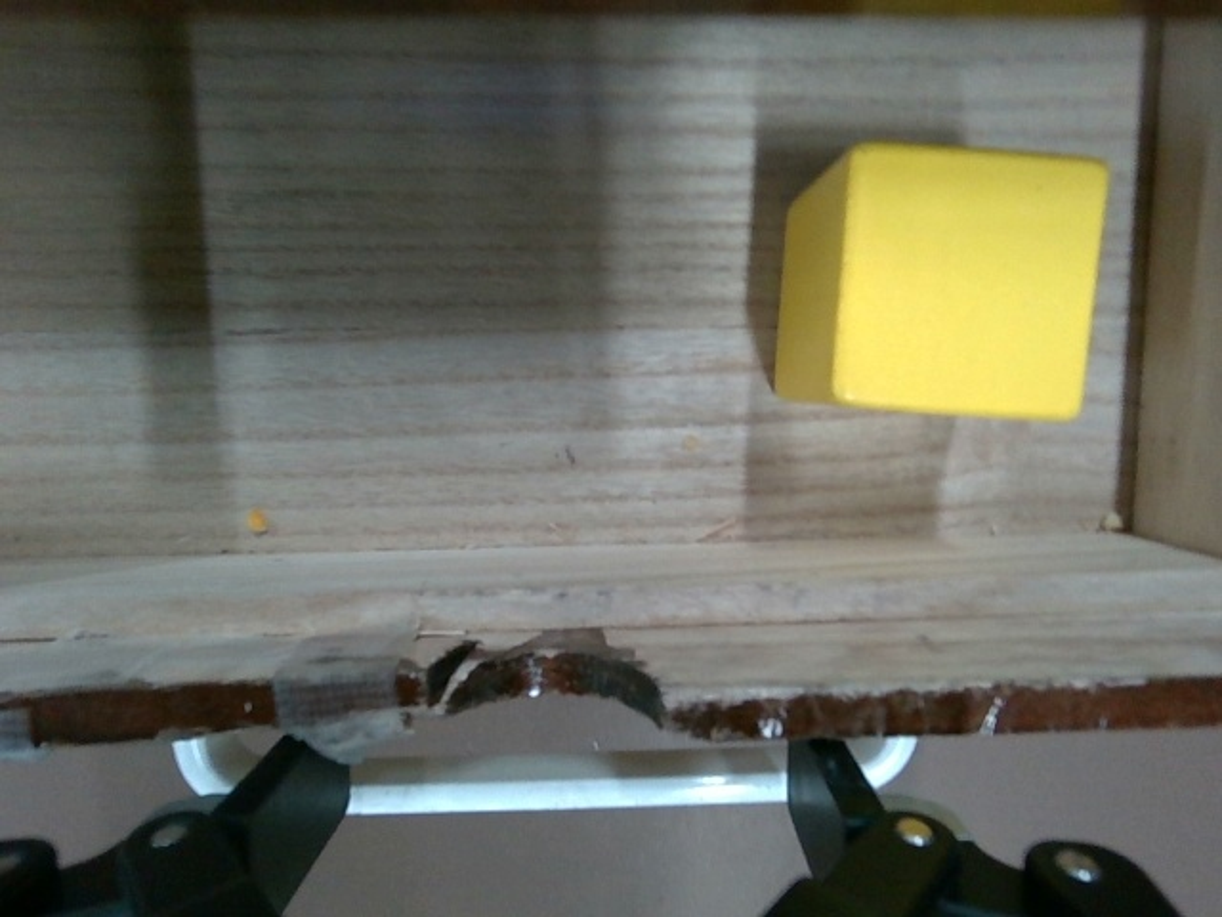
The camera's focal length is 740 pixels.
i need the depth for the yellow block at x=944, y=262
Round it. around 15 centimetres
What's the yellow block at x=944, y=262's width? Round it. around 7 centimetres
